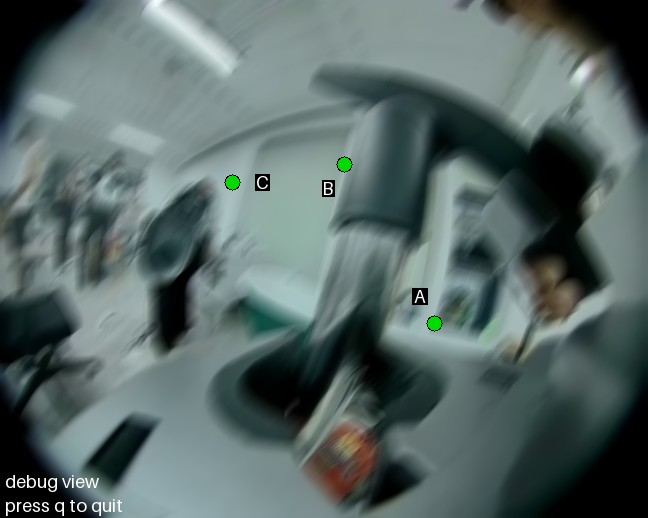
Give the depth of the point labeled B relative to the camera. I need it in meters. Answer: Approx. 1.66m.
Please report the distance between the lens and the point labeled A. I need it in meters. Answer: Approx. 1.10m.
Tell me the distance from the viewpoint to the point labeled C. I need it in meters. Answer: Approx. 2.10m.
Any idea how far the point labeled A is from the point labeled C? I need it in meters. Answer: Approx. 3.19m.
